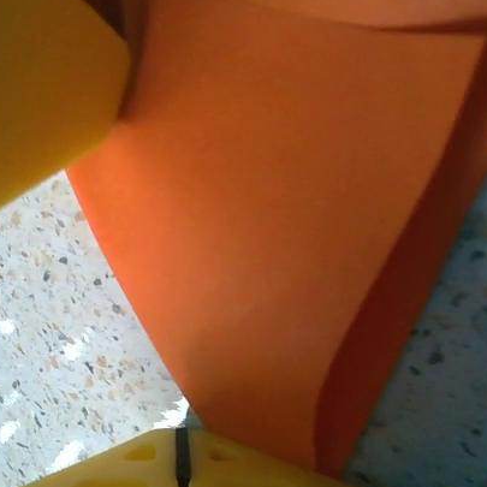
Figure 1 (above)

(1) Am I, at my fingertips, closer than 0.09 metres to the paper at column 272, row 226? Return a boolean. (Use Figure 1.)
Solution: true
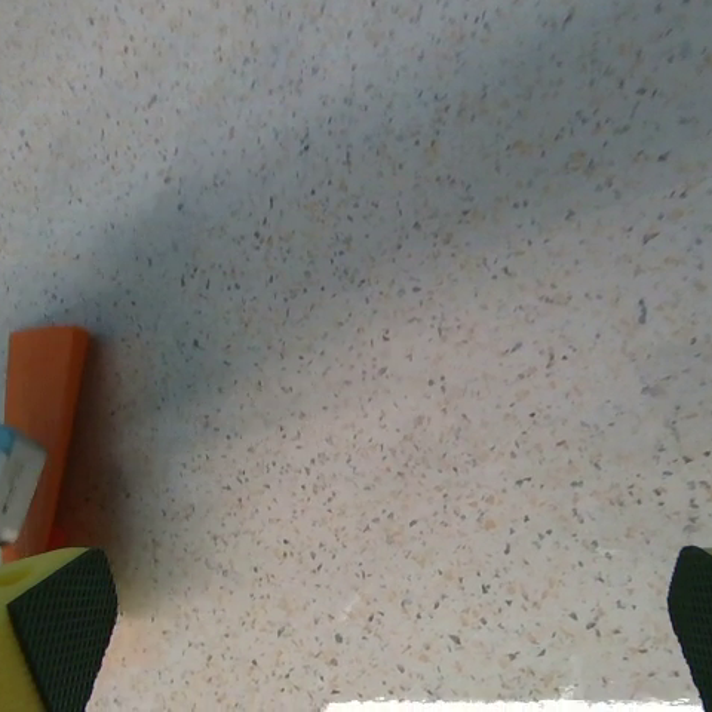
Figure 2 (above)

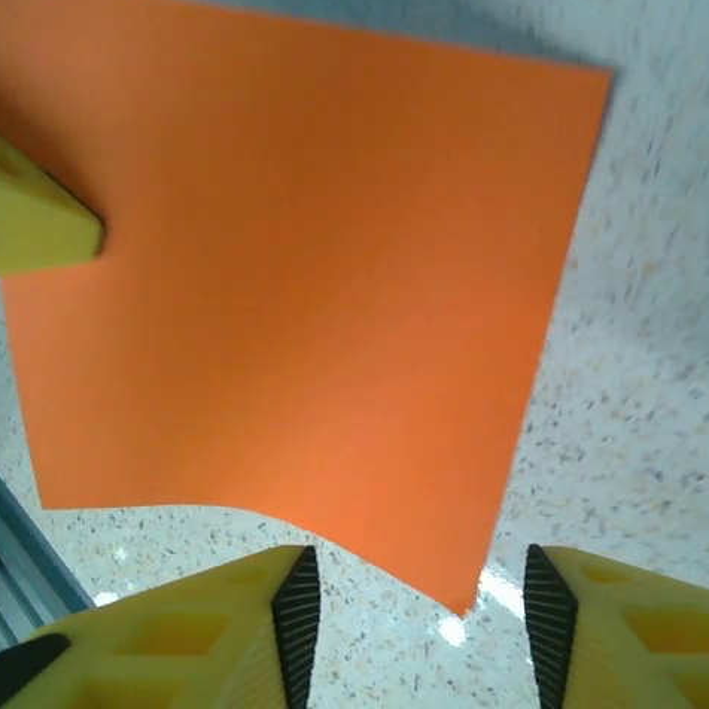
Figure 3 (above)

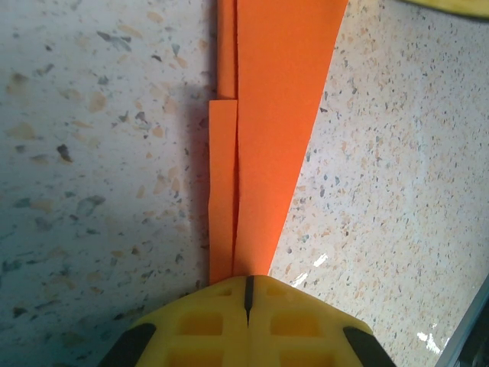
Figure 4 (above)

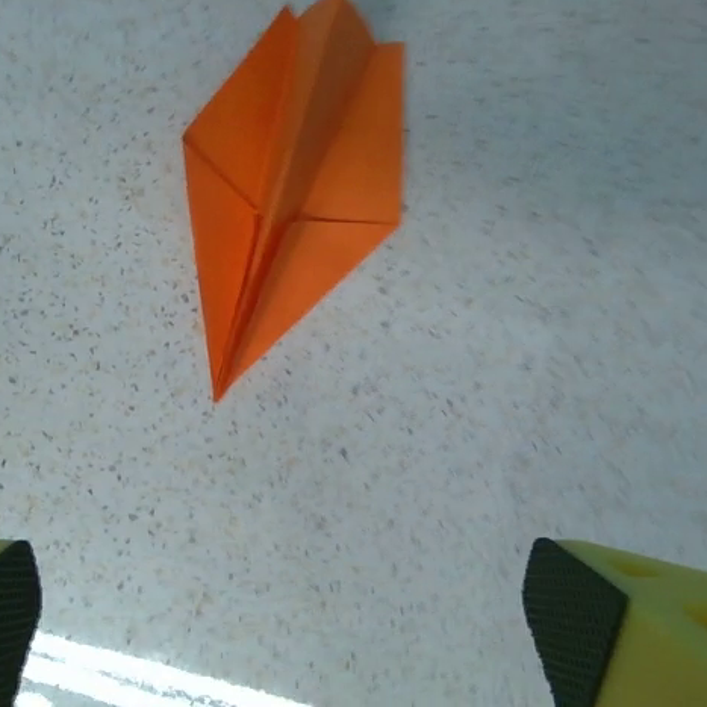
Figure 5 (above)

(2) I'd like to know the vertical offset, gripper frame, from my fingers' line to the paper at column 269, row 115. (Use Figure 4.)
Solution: 0.051 metres up
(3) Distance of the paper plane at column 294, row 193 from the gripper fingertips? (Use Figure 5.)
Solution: 0.221 metres
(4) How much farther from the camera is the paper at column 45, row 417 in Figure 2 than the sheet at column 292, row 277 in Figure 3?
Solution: 0.098 metres
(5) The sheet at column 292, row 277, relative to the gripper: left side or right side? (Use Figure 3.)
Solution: left
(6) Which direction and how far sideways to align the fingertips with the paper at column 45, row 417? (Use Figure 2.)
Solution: 0.177 metres left
